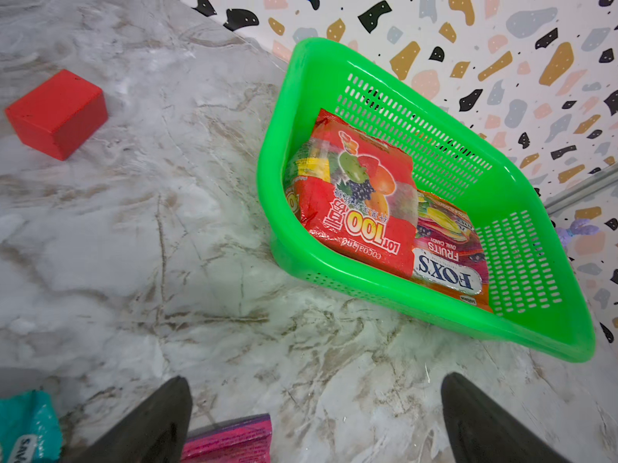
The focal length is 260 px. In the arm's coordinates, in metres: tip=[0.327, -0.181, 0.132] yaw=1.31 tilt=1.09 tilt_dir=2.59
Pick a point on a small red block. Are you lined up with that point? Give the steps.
Small red block: at (58, 114)
Going straight down, the gripper lands at: (238, 399)
Offset right in the image ~ -0.159 m
Offset up in the image ~ 0.164 m
Image right, in the arm's axes = (cos(yaw), sin(yaw)) = (cos(1.31), sin(1.31)) = (0.258, 0.966)
Image up, in the arm's axes = (-sin(yaw), cos(yaw)) = (-0.966, 0.258)
Move = offset right * image right + offset up * image up = -0.159 * (0.258, 0.966) + 0.164 * (-0.966, 0.258) = (-0.199, -0.111) m
Target = tip + move = (0.327, -0.181) + (-0.199, -0.111) = (0.128, -0.292) m
Distance to move = sqrt((-0.199)**2 + (-0.111)**2) = 0.228 m
Lined up (within 0.02 m)? 0.228 >= 0.02, so no
